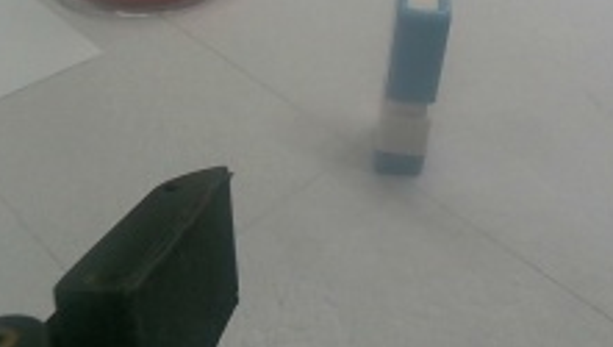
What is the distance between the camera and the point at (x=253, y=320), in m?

0.163 m

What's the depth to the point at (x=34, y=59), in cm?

24.5 cm

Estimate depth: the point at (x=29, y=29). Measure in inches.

10.2 in

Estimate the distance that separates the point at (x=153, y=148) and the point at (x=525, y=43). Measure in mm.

157 mm

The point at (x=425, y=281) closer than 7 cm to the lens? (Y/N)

N

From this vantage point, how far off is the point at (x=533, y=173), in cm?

19.6 cm

